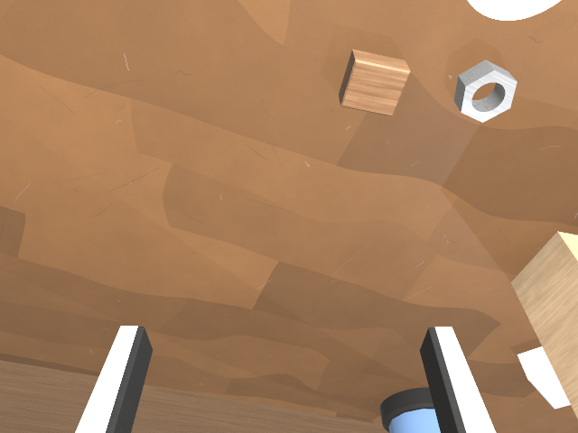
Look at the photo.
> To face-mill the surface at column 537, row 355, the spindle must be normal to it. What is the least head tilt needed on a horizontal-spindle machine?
0 degrees
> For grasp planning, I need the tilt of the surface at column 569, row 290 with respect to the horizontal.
90 degrees
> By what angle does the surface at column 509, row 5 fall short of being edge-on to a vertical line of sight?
0 degrees
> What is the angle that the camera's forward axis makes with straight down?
42 degrees
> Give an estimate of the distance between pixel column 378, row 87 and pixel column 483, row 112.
6.0 cm
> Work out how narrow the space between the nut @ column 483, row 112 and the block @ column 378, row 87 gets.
3.1 cm
